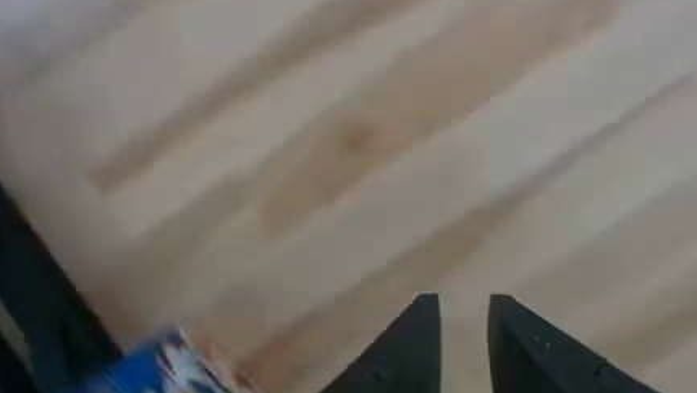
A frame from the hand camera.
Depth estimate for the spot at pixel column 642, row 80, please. 25.8 cm, roughly.
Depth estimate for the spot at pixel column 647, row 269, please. 26.4 cm, roughly.
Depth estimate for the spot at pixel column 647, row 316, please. 26.6 cm, roughly.
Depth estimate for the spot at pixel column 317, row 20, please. 28.8 cm, roughly.
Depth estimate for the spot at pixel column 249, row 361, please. 31.1 cm, roughly.
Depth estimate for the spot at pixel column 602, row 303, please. 27.0 cm, roughly.
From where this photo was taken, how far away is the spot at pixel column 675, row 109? Somewhere near 25.6 cm.
